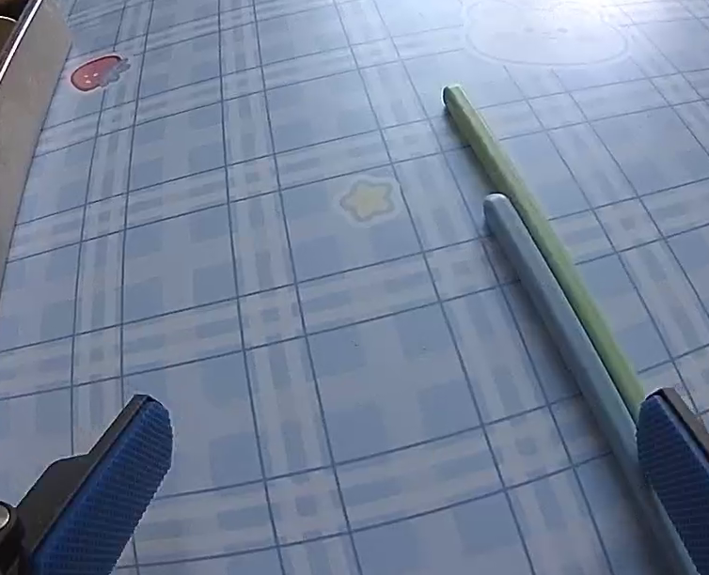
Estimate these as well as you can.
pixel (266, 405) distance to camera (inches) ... 5
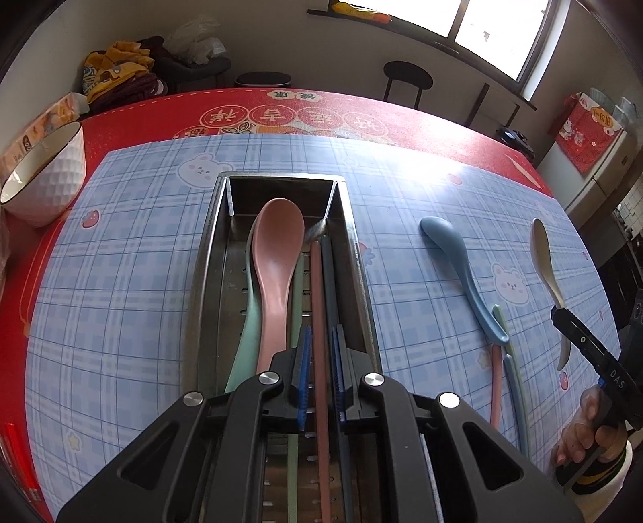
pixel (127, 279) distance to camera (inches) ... 6
